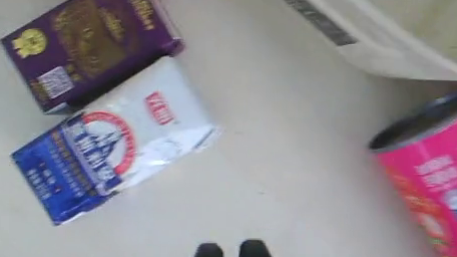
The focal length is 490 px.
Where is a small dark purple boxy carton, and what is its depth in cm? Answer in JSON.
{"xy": [78, 50], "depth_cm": 27.0}
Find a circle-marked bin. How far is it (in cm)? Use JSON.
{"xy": [439, 2], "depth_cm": 28.5}
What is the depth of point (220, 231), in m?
0.304
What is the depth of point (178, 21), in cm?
30.0
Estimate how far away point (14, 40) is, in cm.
26.9
